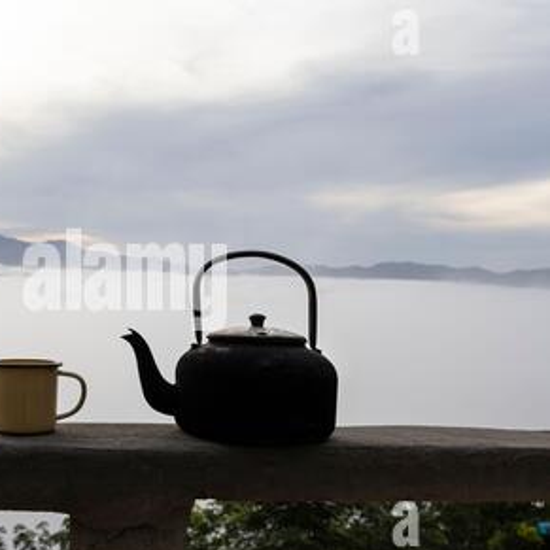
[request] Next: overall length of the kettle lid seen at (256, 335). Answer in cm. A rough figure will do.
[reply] Around 11 centimetres.
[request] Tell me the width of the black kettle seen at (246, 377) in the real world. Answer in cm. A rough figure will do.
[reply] Around 22 centimetres.
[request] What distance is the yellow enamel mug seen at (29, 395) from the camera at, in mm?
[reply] Around 1327 millimetres.
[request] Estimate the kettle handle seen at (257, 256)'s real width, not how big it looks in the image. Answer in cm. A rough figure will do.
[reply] Around 15 centimetres.
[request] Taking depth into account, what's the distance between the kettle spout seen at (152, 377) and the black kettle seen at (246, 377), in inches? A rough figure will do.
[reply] Around 6 inches.
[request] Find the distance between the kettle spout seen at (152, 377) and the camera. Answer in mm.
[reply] Around 1361 millimetres.
